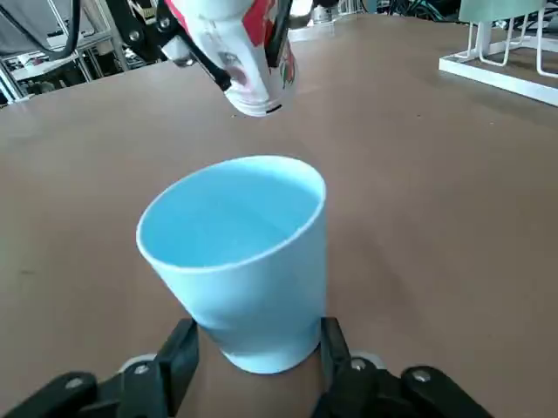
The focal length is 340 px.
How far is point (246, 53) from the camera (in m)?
0.19
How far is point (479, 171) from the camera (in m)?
0.26
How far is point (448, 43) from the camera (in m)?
0.58
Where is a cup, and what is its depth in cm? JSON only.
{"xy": [231, 237], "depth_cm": 17.4}
